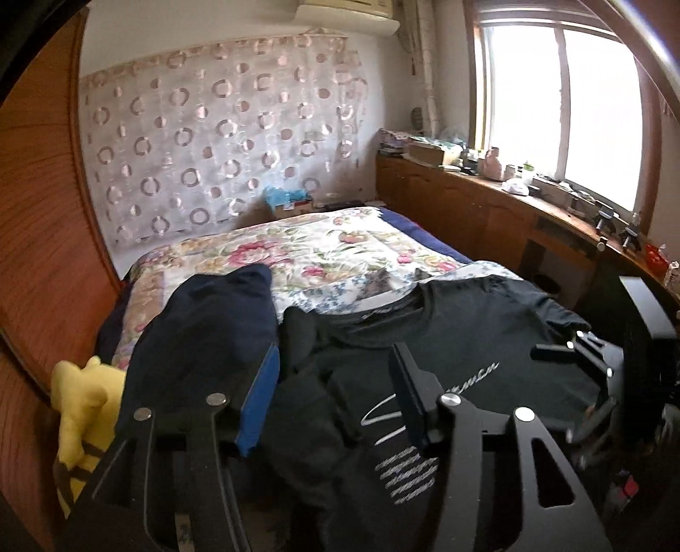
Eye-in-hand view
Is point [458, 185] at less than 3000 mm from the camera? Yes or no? yes
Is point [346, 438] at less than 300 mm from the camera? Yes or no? yes
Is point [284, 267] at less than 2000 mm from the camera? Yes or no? yes
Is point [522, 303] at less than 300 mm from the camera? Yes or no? no
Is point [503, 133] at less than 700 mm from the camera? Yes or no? no
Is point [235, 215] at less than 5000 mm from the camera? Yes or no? yes
